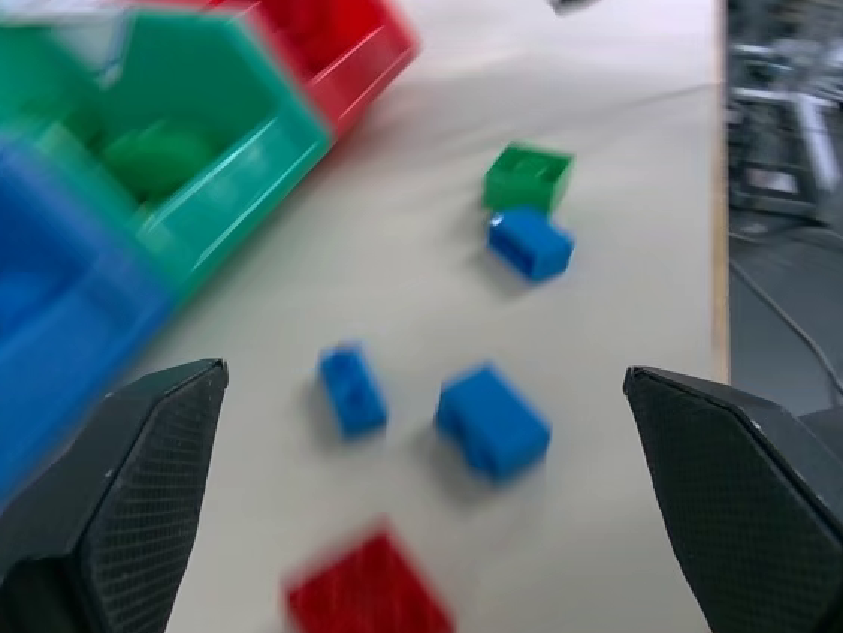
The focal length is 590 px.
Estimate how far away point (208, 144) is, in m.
0.28
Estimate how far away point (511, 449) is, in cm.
17.5
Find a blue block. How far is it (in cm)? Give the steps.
Location: (496, 427)
Edge pixels: (449, 382), (529, 465)
Size in the image = √((529 − 449)² + (465 − 382)²) = 115 px
True size ≈ 3.6 cm
Depth = focal length × true size ÷ size in the image = 590 × 3.6 ÷ 115 = 18.5 cm
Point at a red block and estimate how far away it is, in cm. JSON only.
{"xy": [371, 620], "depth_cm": 13.7}
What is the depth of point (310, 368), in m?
0.21
